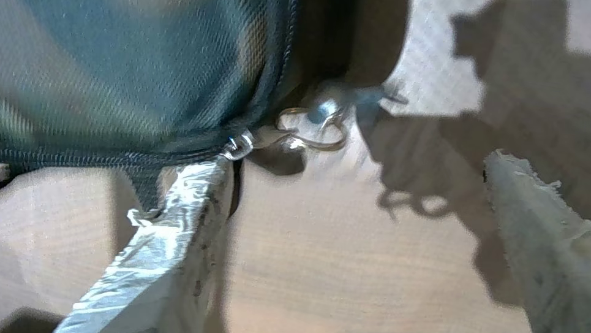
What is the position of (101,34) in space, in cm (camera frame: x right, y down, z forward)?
(-6.9, -4.7, 15.0)

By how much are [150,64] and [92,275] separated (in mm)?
337

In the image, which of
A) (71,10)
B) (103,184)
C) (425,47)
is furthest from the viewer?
(103,184)

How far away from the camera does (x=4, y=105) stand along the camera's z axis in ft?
0.560

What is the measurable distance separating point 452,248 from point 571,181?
9.9 centimetres

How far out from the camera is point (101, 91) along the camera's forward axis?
15.8 centimetres

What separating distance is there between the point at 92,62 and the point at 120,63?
0.011m

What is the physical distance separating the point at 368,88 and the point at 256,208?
13.8cm

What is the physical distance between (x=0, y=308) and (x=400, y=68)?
50.2cm

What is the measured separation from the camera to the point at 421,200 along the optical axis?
11.92 inches

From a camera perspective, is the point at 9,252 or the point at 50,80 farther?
the point at 9,252

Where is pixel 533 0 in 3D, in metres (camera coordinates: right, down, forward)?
(0.157, -0.109, 0.254)

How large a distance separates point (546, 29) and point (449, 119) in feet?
0.279

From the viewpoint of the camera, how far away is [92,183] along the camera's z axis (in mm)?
382

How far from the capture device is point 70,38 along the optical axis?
0.153 meters

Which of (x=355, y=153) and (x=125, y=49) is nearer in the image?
(x=125, y=49)

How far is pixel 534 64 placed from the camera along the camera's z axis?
262 millimetres

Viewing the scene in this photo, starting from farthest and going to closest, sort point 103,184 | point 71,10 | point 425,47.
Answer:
point 103,184
point 425,47
point 71,10

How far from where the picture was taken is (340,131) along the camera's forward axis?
303 mm

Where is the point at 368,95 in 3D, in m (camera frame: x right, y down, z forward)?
(0.054, -0.051, 0.291)

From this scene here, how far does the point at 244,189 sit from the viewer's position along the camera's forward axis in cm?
34.0

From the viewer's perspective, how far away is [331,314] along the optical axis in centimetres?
35.1

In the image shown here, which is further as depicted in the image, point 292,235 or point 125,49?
point 292,235
